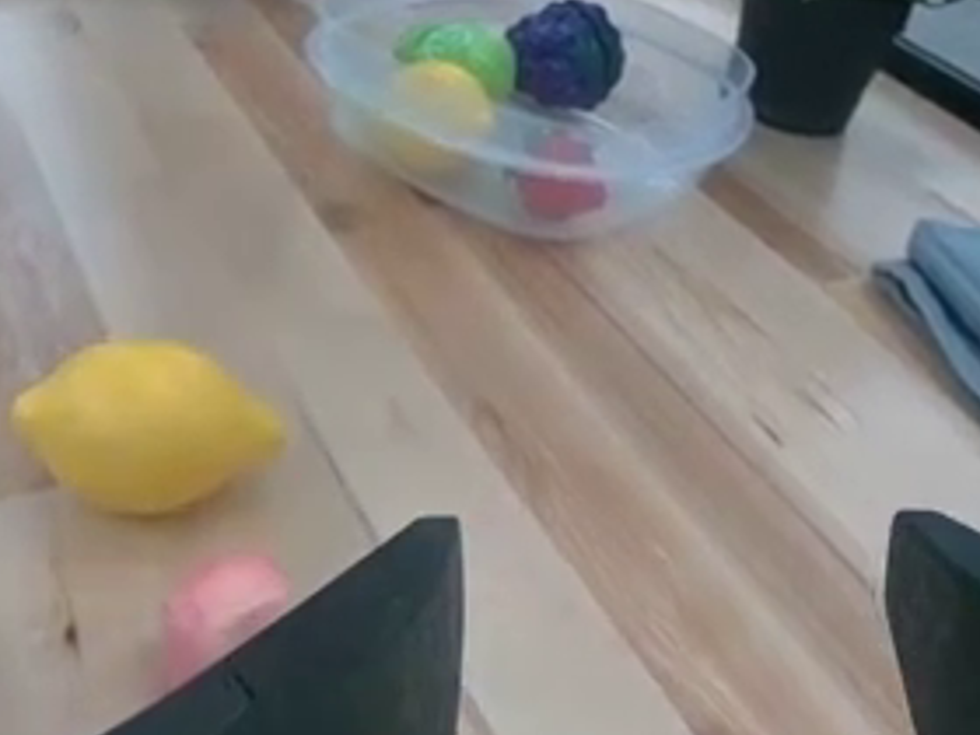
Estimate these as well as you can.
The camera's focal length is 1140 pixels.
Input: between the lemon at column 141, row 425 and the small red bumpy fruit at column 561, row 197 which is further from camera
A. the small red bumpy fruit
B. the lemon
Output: A. the small red bumpy fruit
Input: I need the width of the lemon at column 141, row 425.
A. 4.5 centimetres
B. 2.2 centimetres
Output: A. 4.5 centimetres
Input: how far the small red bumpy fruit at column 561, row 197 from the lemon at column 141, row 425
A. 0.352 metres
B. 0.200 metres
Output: B. 0.200 metres
